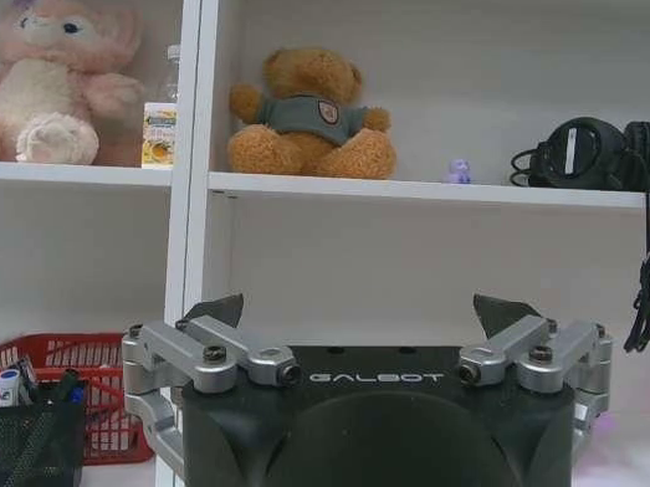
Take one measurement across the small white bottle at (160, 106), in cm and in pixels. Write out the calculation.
True size ≈ 3.6 cm
Opposite edges: (144, 105), (175, 107)
Size in pixels = √((175 − 144)² + (107 − 105)²) = 31 px
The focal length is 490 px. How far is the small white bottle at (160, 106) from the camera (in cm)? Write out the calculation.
Depth = focal length × true size / size in pixels = 490 × 3.6 / 31 = 56.9 cm
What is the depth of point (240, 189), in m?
0.531
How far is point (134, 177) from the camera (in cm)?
51.9
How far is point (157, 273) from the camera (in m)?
0.744
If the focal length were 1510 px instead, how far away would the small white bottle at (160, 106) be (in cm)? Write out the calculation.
Depth = focal length × true size / size in pixels = 1510 × 3.6 / 31 = 175.4 cm
